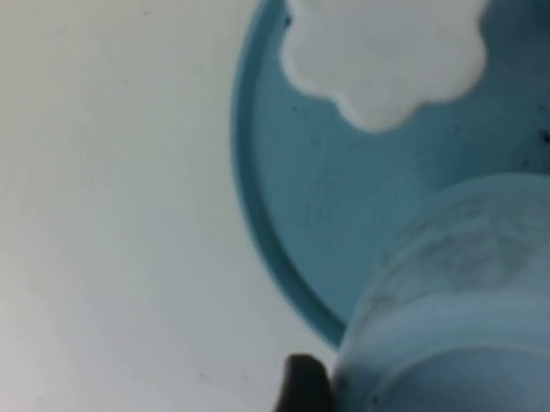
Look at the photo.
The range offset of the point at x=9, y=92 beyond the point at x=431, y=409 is 149 mm.
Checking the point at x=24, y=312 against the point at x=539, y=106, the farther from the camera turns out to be the point at x=24, y=312.
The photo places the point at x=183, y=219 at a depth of 258 mm.
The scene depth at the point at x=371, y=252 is 246 mm.
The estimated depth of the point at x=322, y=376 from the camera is 103 mm.
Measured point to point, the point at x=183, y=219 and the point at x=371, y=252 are 70 mm apart.
